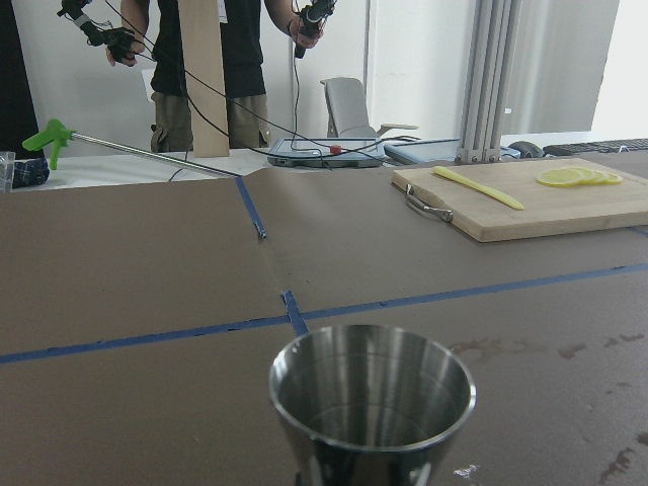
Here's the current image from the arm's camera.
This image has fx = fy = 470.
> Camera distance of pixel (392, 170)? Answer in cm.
Its depth is about 74.5 cm.
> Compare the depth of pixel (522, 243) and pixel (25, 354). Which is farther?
Pixel (522, 243) sits farther back.
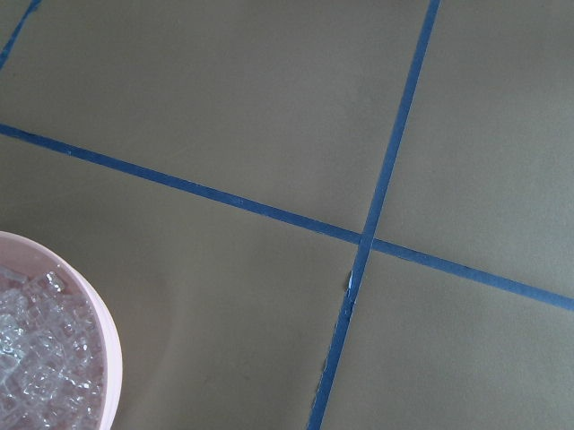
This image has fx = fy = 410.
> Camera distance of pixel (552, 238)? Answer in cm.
Its depth is about 36.6 cm.
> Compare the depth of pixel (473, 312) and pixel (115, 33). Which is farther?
Pixel (115, 33) sits farther back.
